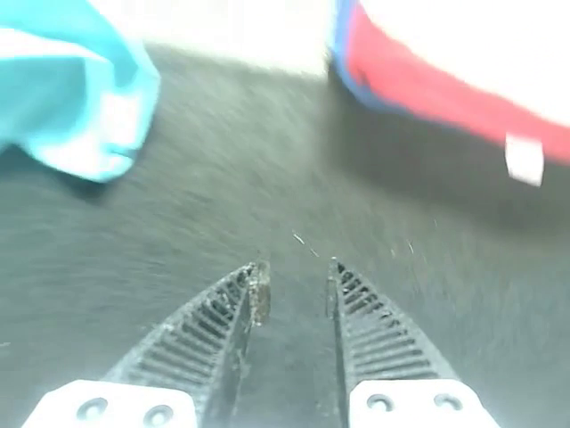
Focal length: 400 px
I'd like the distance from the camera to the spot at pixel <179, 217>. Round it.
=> around 18 centimeters
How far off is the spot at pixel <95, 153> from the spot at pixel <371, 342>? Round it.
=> around 14 centimeters
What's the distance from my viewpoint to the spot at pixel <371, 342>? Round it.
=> around 10 centimeters
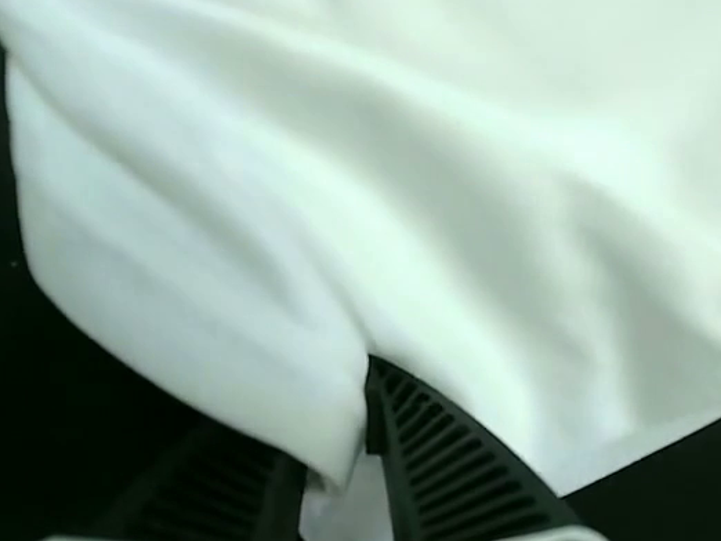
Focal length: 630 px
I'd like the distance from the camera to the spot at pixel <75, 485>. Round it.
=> around 14 centimeters
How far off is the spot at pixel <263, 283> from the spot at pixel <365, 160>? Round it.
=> around 3 centimeters
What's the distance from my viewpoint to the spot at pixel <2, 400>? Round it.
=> around 13 centimeters
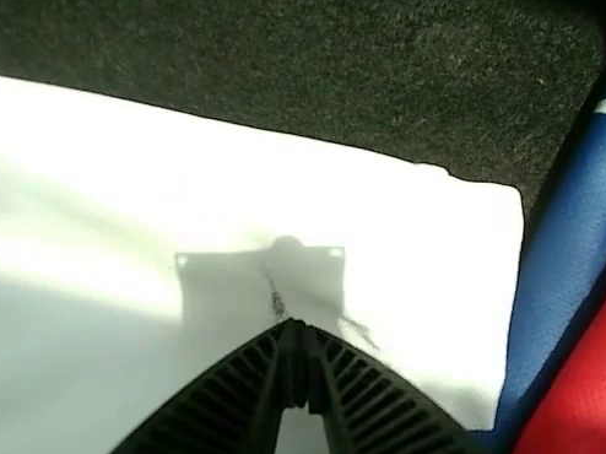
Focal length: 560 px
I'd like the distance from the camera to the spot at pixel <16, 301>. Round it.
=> around 15 centimeters
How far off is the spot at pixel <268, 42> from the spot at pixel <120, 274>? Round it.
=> around 7 centimeters
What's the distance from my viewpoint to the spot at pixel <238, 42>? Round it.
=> around 14 centimeters
